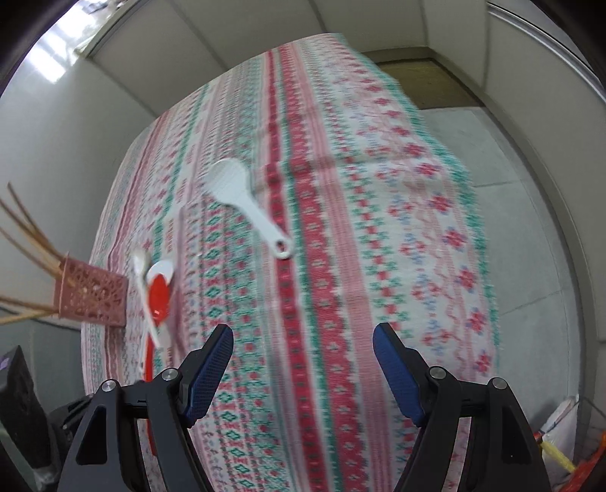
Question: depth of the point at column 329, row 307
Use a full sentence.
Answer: The camera sees the point at column 329, row 307 at a depth of 156mm.

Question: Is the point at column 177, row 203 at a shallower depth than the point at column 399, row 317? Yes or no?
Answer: no

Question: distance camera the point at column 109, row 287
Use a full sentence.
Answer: The point at column 109, row 287 appears at a camera distance of 222mm.

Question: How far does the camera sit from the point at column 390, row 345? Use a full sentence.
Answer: Measured from the camera, the point at column 390, row 345 is 85mm away.

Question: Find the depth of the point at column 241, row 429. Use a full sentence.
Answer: From where the picture was taken, the point at column 241, row 429 is about 152mm away.

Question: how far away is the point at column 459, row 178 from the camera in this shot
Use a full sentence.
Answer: The distance between the lens and the point at column 459, row 178 is 138mm.

